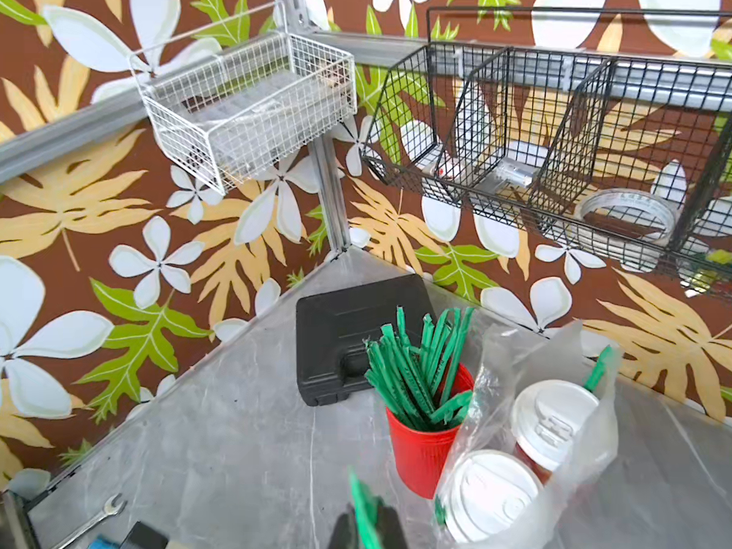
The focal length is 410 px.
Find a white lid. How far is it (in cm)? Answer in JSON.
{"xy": [493, 488], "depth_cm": 35.6}
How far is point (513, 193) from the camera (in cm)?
49.6
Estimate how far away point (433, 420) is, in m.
0.477
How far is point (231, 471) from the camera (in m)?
0.605
